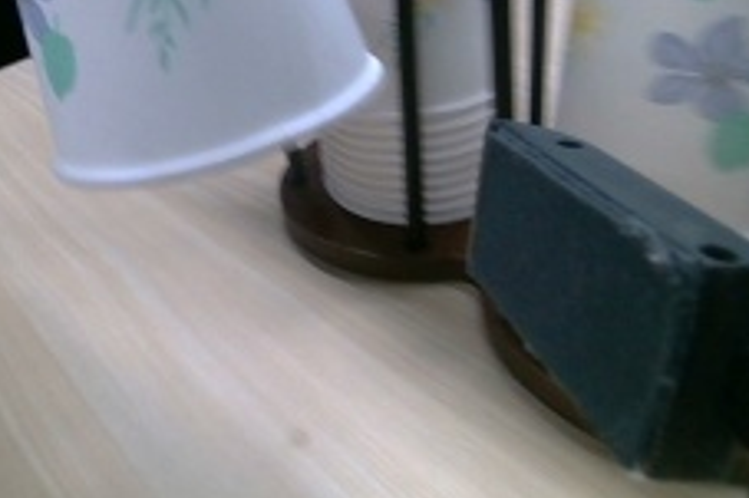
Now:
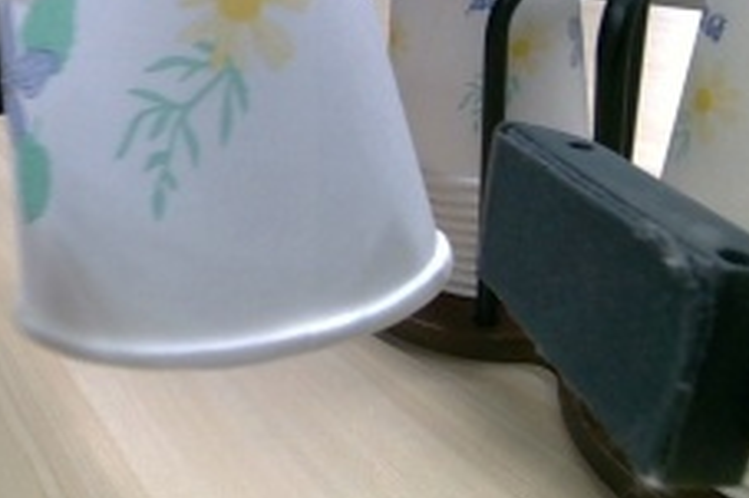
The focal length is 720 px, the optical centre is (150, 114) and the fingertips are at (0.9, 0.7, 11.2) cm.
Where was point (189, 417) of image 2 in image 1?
[143, 356]
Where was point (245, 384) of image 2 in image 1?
[193, 320]
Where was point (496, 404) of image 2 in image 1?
[425, 319]
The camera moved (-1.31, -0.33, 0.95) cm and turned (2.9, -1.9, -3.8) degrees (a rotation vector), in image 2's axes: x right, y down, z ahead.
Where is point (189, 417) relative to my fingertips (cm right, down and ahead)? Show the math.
Match in image 1: (143, 356)
Lens distortion: small
Without the rotation = (143, 356) rotated by (-2.9, 1.9, 3.8) degrees = (149, 397)
Parallax in x = 149 - 189 = -40 px
Pixels from centre = 149 - 150 = -1 px
Depth = (focal length * move right - pixels from centre * move ahead) / parallax = (720 * (-1.31) - (-1) * 0.95) / (-40) = (-943.2 - (-0.95)) / (-40) = -942.25 / (-40) = 23.6 cm
Right of the camera = (x - centre x) * depth / focal length = (189 - 150) * 23.6 / 720 = 1.3 cm
Down from the camera = (y - centre y) * depth / focal length = (417 - 114) * 23.6 / 720 = 9.9 cm
From the fingertips = (right, down, depth) - fingertips = (1.3, 9.9, 23.6) - (0.9, 0.7, 11.2) = (0.4, 9.2, 12.4) cm
Is that point where the fingertips would close? no
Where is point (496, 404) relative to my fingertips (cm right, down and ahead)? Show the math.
Match in image 1: (425, 319)
Lens distortion: small
Without the rotation = (425, 319) rotated by (-2.9, 1.9, 3.8) degrees = (442, 381)
Parallax in x = 442 - 496 = -54 px
Pixels from centre = 442 - 150 = 292 px
Depth = (focal length * move right - pixels from centre * move ahead) / parallax = (720 * (-1.31) - 292 * 0.95) / (-54) = (-943.2 - 277.4) / (-54) = -1220.6 / (-54) = 22.6 cm
Right of the camera: about 11.0 cm
Down from the camera: about 9.2 cm
From the fingertips = (right, down, depth) - fingertips = (11.0, 9.2, 22.6) - (0.9, 0.7, 11.2) = (10.1, 8.5, 11.4) cm
Is that point where the fingertips would close? no
